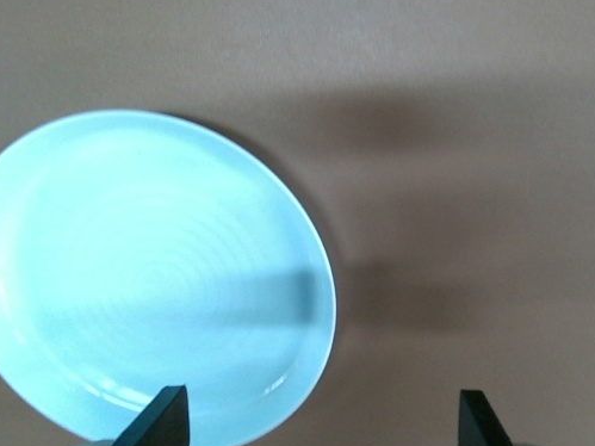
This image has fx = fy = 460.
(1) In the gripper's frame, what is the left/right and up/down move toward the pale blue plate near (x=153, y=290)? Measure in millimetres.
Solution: left by 96; up by 20
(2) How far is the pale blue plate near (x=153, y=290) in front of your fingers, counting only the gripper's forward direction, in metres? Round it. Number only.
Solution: 0.08
